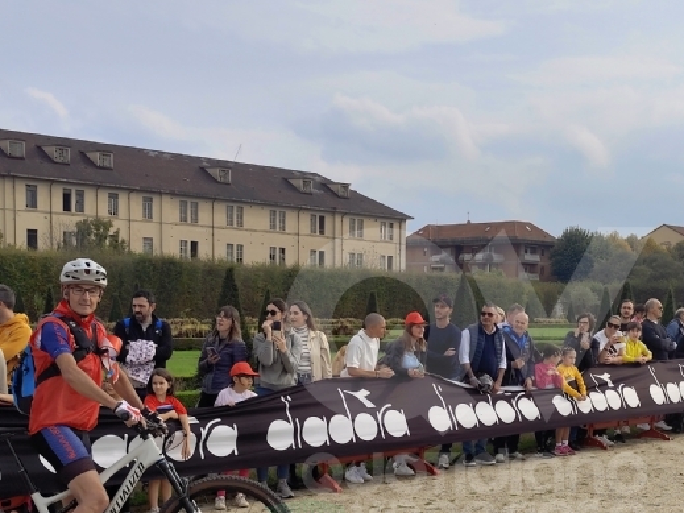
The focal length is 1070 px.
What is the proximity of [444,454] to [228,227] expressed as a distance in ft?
223

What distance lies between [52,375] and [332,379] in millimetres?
5107

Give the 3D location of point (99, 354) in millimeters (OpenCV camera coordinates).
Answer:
(-1298, 539, 5944)

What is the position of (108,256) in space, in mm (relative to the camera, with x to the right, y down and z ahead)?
(-9058, 116, 43691)

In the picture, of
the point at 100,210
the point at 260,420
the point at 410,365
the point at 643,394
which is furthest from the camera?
the point at 100,210

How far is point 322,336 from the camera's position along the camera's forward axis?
11.2m

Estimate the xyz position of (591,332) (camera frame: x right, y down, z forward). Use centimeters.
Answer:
(334, 102, 1415)

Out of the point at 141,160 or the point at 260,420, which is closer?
the point at 260,420

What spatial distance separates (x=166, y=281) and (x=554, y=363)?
2949 cm

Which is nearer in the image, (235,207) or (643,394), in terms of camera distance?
(643,394)

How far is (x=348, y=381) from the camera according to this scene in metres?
10.8

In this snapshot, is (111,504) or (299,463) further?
(299,463)

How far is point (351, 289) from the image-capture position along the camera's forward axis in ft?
110

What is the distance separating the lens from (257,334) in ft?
35.6

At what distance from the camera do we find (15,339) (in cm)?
937

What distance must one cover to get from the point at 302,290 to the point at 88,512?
25.9 meters

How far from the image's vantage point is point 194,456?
9417mm

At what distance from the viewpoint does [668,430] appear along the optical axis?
47.9 ft

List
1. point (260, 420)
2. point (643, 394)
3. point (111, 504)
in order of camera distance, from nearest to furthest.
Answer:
point (111, 504), point (260, 420), point (643, 394)

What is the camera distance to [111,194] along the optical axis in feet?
248

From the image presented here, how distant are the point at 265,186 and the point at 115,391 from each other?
76.6m

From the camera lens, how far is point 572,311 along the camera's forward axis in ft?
79.2

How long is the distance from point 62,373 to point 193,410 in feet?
14.7
